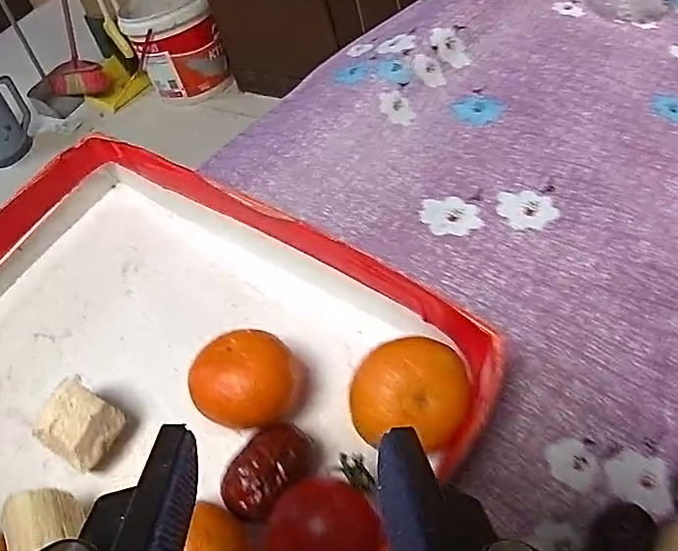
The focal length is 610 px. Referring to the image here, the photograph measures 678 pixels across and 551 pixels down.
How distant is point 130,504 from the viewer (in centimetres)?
8.8

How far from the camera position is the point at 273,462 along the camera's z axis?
166 millimetres

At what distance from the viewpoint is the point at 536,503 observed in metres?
0.17

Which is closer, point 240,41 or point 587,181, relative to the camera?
point 587,181

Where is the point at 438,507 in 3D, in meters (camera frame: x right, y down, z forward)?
(0.017, 0.038, 0.094)

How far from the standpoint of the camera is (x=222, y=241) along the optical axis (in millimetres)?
240

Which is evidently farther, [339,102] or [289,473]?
[339,102]

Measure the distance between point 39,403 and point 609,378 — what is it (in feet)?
0.68

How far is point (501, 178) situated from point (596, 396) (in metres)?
0.11

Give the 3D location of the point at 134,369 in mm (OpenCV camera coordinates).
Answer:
(-74, 35, 211)

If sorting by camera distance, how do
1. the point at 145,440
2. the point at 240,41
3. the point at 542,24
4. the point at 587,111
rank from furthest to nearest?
the point at 240,41 > the point at 542,24 > the point at 587,111 > the point at 145,440

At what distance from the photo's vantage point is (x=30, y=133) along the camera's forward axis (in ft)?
6.37

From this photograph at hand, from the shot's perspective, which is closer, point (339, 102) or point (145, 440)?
point (145, 440)

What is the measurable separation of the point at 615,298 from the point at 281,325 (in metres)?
0.12

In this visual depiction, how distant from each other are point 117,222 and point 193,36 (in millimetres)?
1581

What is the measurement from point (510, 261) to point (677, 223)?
0.08m

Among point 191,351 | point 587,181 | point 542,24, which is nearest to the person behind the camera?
point 191,351

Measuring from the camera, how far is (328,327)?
0.699 feet

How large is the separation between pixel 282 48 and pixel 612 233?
1.48 m

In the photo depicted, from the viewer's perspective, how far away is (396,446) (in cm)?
11.2

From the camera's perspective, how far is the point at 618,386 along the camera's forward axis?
0.18 metres

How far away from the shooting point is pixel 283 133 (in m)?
0.29

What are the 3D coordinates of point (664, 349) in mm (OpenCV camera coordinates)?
(113, 25, 187)
